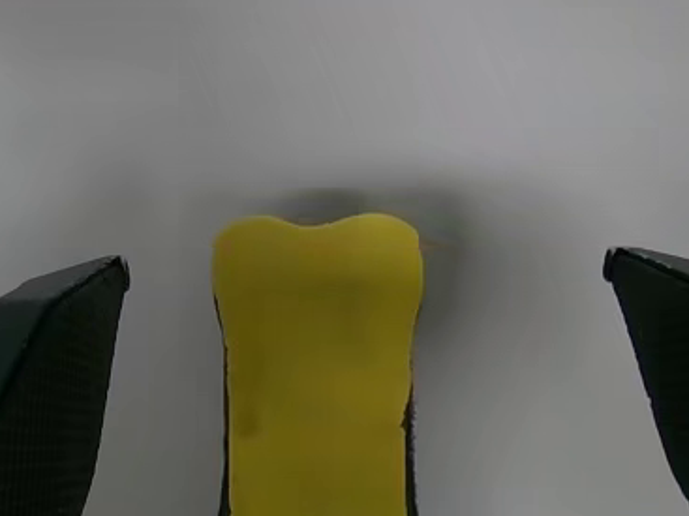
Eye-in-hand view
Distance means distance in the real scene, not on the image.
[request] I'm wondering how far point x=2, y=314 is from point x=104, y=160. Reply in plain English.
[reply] My estimate is 7.7 centimeters.
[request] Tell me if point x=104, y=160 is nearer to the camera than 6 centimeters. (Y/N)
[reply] N.
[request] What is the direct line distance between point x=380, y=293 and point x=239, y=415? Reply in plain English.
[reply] Roughly 3.0 centimeters in a straight line.
